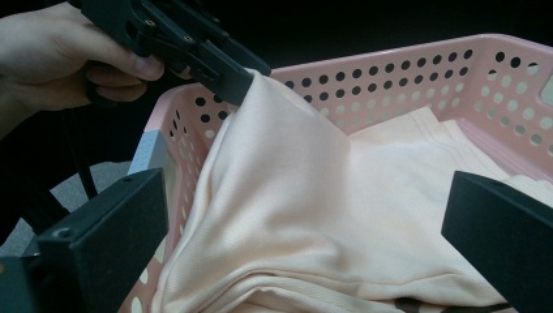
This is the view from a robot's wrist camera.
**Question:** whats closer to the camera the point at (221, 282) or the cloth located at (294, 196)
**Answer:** The point at (221, 282).

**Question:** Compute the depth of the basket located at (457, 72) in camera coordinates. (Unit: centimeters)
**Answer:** 26.3cm.

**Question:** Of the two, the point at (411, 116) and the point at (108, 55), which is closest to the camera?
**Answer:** The point at (108, 55).

